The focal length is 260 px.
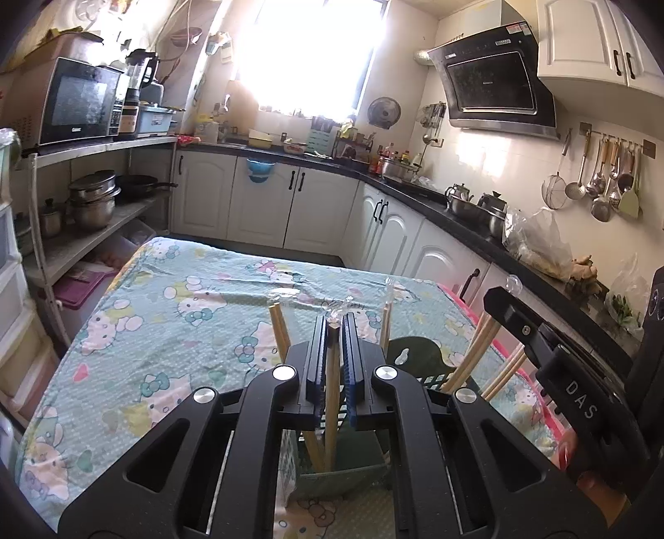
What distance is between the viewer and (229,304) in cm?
39.8

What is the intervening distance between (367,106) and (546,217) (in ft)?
6.17

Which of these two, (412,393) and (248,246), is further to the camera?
(248,246)

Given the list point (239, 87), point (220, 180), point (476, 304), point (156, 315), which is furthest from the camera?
point (239, 87)

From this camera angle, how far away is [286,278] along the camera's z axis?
1.699 ft

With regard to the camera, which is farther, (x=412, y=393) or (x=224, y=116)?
(x=224, y=116)

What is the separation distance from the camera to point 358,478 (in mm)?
134

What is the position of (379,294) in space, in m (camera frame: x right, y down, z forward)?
(0.108, 0.067, 0.562)

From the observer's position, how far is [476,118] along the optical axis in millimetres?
1200

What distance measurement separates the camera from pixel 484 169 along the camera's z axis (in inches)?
49.85

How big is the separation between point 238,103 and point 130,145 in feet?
4.03

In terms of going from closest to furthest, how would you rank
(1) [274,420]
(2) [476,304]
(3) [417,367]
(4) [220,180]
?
1. (1) [274,420]
2. (3) [417,367]
3. (2) [476,304]
4. (4) [220,180]

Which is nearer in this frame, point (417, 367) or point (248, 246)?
point (417, 367)

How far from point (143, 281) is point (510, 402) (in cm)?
68.1

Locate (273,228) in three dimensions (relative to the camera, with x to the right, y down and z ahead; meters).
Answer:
(-0.393, -0.245, 1.703)

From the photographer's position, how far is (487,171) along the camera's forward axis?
4.076 feet

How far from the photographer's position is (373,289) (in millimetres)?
572

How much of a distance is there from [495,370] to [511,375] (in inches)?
11.80

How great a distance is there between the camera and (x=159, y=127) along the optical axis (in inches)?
41.55

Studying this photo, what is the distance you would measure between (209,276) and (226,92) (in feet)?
6.33

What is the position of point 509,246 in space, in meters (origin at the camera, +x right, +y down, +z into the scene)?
(0.467, -0.049, 0.553)

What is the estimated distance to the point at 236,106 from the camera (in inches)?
66.14

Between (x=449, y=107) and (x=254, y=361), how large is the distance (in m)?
1.88
